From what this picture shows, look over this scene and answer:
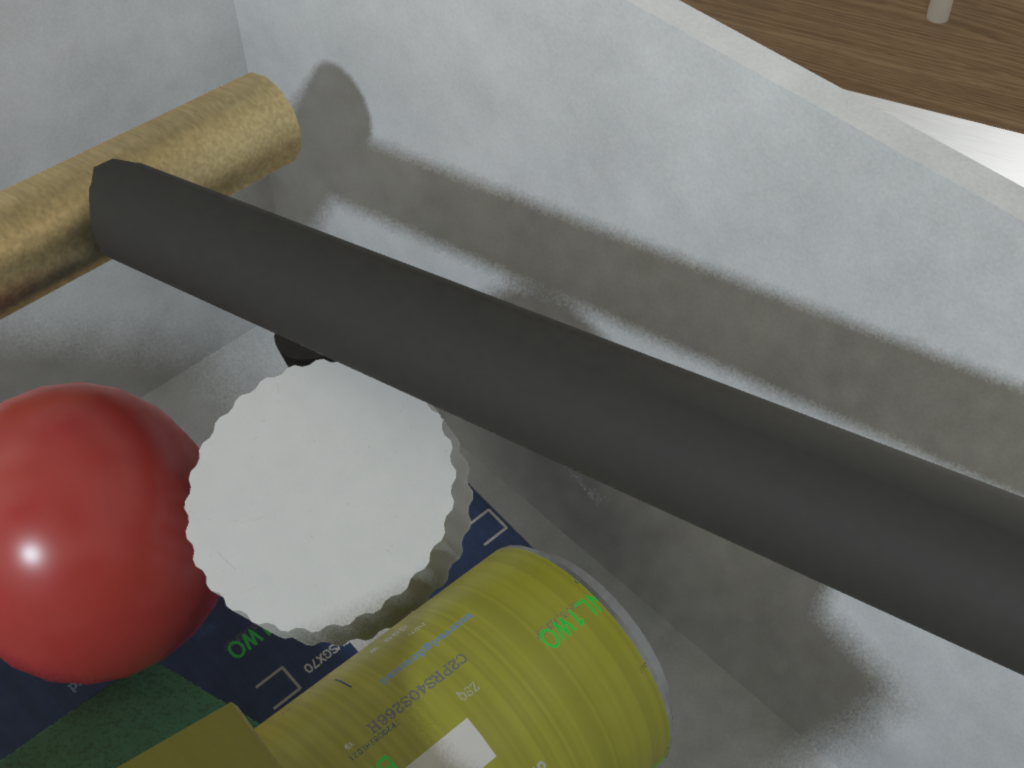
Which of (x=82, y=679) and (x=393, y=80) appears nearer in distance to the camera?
(x=82, y=679)

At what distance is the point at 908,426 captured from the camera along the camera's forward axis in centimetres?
29.1

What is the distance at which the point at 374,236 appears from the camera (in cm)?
44.3

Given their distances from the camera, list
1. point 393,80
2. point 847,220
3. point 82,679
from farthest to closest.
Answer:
point 393,80, point 82,679, point 847,220

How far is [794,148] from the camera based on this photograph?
0.891 ft

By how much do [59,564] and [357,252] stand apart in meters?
0.089

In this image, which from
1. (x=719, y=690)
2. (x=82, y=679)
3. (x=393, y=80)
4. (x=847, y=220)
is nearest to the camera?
(x=847, y=220)

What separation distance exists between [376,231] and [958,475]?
0.268m

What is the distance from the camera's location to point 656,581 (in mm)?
424

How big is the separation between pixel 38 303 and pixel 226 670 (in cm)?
16.2

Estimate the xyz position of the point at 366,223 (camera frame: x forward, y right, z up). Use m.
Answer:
(0.442, -0.049, 0.054)

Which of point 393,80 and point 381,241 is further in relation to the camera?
point 381,241

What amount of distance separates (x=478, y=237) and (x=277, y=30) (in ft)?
0.316

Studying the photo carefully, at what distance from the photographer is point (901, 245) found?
0.264 metres

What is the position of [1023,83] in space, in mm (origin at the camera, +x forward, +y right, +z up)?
(1631, 629, 369)

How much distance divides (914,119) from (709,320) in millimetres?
329

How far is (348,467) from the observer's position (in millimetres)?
279

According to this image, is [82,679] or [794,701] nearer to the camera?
[82,679]

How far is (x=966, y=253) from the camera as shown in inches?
9.92

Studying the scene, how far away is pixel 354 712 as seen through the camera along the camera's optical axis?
230 mm

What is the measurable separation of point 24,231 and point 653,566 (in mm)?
214

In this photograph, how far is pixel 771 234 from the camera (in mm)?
291

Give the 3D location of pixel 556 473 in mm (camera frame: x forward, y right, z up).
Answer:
(436, 15, -29)
